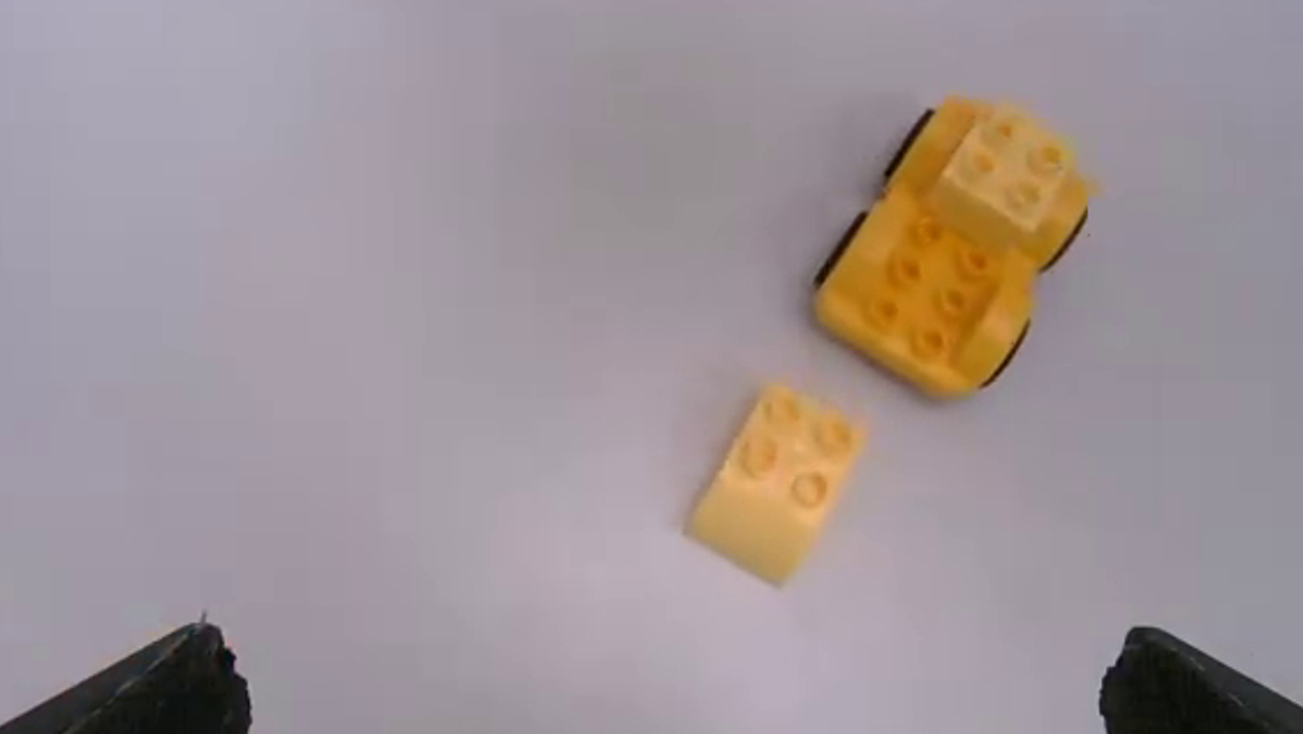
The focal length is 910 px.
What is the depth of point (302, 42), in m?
0.30
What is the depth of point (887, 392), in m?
0.28
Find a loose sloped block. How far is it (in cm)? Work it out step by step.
Pixel: (776, 480)
Edges: (733, 561), (822, 404)
Apparent span = √((822 - 733)² + (561 - 404)²) = 180 px
Real span ≈ 5.1 cm
Distance = focal length · real span / apparent span = 910 · 5.1 / 180 = 25.8 cm
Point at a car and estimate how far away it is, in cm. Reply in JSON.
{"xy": [950, 248], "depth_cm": 27.9}
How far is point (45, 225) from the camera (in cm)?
26.6
